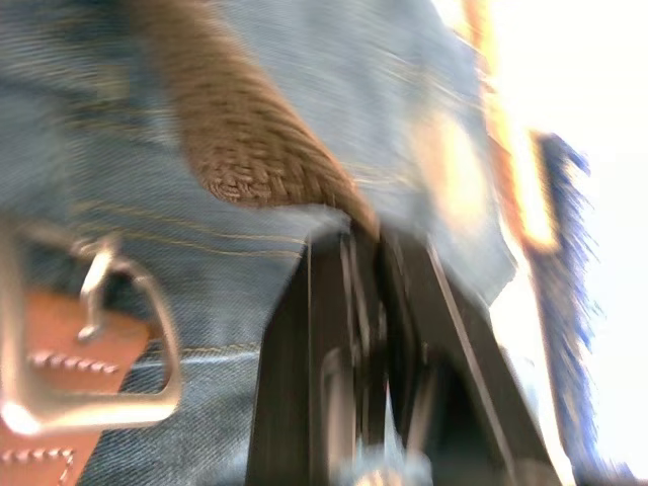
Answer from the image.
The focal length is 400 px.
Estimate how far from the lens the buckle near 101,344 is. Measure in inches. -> Approx. 3.4 in.
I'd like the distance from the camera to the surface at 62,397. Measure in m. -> Approx. 0.070 m.
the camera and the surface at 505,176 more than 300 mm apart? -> Yes.
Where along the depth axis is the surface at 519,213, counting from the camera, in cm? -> Approx. 47.1 cm.
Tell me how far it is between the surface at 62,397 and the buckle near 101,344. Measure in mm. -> Approx. 17 mm.
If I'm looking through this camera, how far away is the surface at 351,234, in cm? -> Approx. 7.7 cm.
